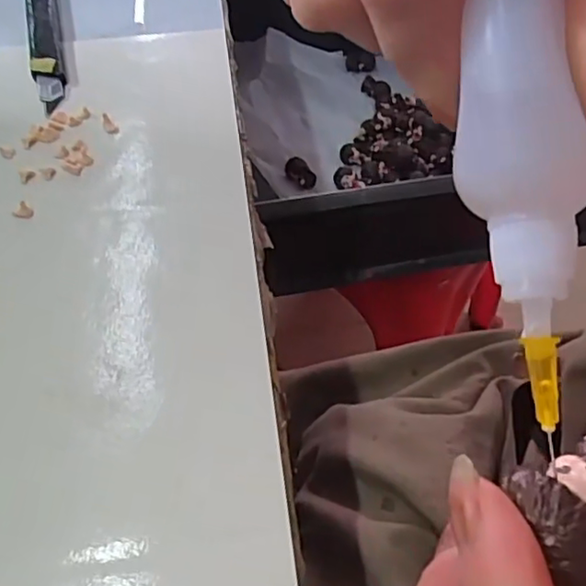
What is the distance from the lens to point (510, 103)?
0.11m

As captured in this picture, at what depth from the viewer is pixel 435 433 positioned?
11.24 inches

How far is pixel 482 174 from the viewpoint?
0.12 meters

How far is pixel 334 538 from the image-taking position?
0.906ft

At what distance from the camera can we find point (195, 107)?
0.30m

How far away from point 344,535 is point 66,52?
0.27 metres

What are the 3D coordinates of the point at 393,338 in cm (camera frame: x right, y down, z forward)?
(11.1, 5.0, 69.0)

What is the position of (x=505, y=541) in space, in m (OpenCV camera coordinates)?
(0.037, 0.044, 0.111)

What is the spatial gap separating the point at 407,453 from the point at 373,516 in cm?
3.1

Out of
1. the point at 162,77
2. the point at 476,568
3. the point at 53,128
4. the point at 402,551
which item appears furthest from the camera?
the point at 162,77

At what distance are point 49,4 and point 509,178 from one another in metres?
0.31

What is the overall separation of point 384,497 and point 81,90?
23.7 centimetres

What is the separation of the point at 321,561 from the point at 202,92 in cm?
22.5

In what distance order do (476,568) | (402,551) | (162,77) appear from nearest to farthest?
(476,568) < (402,551) < (162,77)

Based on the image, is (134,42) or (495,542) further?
(134,42)

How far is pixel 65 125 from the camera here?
0.28m

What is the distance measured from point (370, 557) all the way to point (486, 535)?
0.15 meters

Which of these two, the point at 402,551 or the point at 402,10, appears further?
the point at 402,551

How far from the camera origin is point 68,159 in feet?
0.88

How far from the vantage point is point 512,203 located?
11.8 cm

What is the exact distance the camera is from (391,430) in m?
0.30

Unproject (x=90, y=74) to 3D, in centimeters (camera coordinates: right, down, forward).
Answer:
(-10.1, -10.9, 30.8)

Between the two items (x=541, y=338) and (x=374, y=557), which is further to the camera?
(x=374, y=557)
